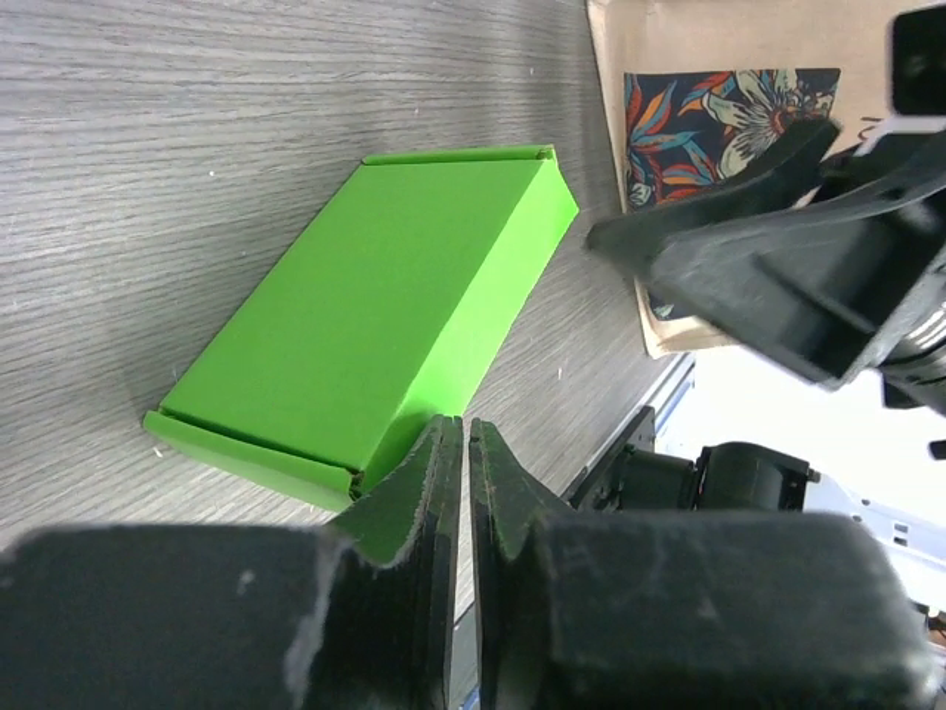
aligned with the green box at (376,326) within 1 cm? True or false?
false

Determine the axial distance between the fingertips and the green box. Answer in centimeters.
2.8

